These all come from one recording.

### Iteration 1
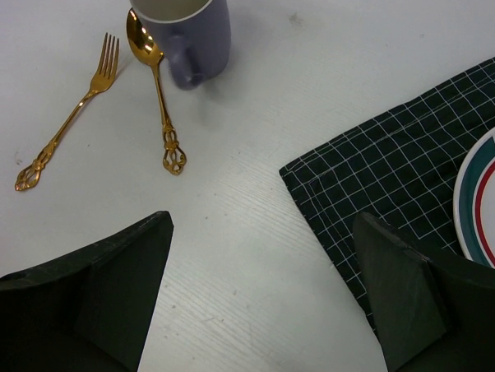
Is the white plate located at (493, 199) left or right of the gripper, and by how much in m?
right by 0.212

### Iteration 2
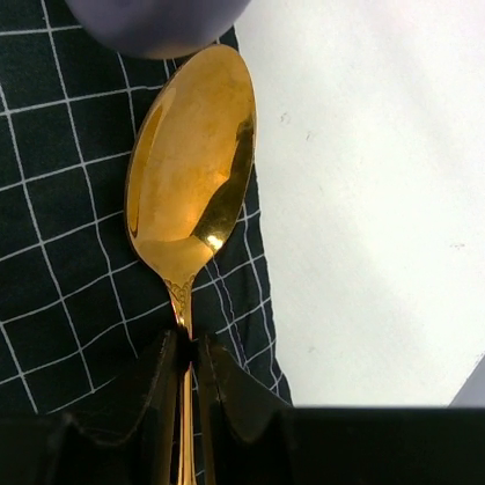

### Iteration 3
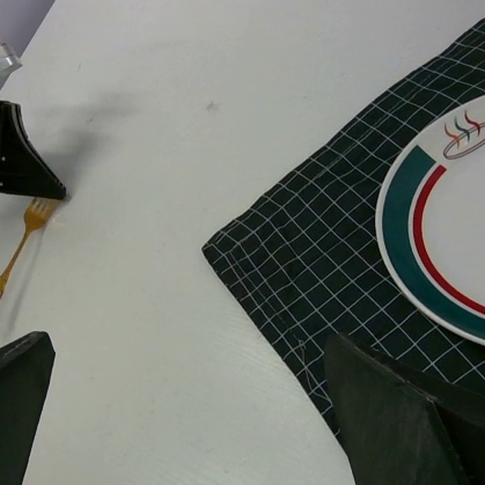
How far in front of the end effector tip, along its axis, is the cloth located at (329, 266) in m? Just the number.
0.157
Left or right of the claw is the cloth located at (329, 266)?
right
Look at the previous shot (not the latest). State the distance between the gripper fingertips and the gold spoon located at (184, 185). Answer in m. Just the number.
0.051
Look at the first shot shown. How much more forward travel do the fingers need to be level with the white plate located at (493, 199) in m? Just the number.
0.093
